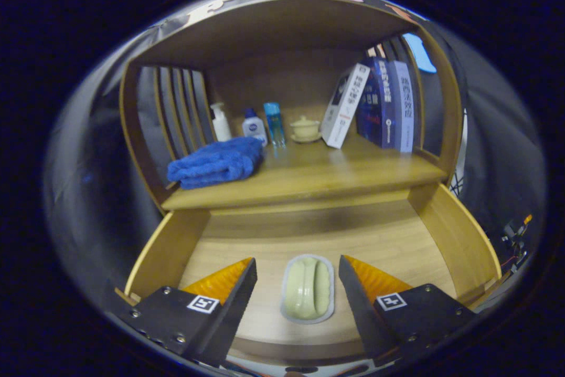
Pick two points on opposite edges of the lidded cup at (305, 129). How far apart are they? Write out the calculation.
Physical size ≈ 7.6 cm
Opposite edges: (290, 129), (319, 129)
Size in the image = 319 - 290 = 29 px
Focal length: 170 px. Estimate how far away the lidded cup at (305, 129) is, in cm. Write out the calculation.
Depth = focal length * physical size / size in the image = 170 * 7.6 / 29 = 44.6 cm
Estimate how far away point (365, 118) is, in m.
0.399
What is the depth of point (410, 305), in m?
0.054
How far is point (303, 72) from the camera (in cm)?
39.3
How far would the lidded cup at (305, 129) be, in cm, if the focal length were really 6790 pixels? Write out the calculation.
Depth = focal length * physical size / size in the image = 6790 * 7.6 / 29 = 1779.4 cm
